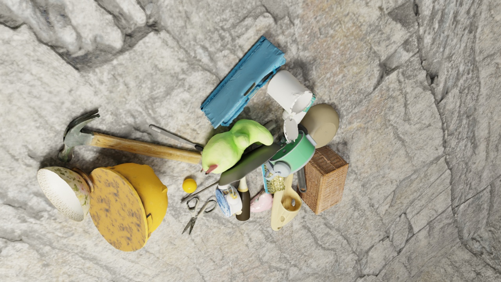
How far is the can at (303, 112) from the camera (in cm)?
98.6
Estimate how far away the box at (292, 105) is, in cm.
90.4
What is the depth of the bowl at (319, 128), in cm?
108.0
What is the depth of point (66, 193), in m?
0.77
